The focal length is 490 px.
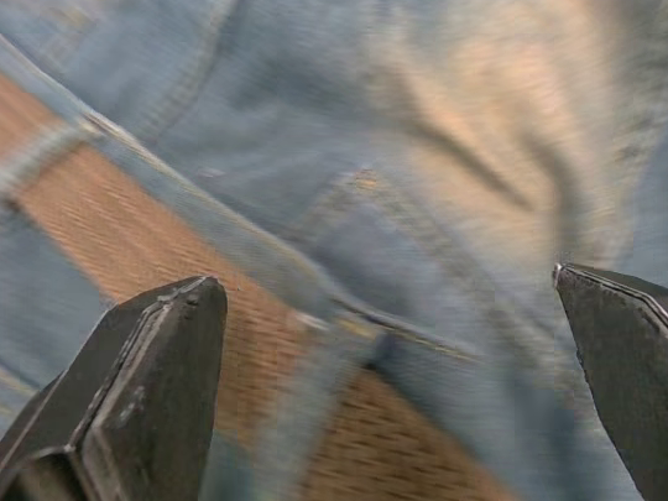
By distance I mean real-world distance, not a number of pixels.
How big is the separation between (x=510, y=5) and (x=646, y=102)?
0.199 ft

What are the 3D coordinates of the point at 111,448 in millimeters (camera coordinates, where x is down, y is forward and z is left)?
(23, 57, 26)

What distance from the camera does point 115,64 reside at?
0.727ft

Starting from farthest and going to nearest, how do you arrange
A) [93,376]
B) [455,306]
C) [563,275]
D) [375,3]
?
1. [375,3]
2. [455,306]
3. [563,275]
4. [93,376]

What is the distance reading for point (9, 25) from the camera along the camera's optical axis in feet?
0.83

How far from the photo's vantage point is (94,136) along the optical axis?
19.8 centimetres

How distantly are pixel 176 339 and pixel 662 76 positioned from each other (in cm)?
17.1

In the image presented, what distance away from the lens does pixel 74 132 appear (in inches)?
7.95

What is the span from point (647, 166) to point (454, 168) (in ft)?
0.20

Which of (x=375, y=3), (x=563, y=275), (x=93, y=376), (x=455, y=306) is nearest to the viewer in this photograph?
(x=93, y=376)

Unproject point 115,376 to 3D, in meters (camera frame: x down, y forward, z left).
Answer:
(0.016, 0.063, 0.028)

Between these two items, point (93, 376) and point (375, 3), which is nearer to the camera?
point (93, 376)

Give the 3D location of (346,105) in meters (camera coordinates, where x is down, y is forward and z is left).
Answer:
(-0.054, 0.180, -0.005)

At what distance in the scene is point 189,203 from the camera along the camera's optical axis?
0.554ft

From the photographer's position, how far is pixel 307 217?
0.16 m

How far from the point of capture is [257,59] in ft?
0.65

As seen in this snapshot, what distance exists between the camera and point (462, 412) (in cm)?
12.5

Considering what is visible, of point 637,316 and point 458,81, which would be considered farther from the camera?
point 458,81

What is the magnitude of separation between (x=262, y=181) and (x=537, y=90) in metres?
0.10

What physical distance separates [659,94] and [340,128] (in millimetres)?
108

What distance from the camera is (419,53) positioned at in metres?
0.18

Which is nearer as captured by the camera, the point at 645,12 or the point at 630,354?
the point at 630,354

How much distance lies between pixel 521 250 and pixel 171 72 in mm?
161
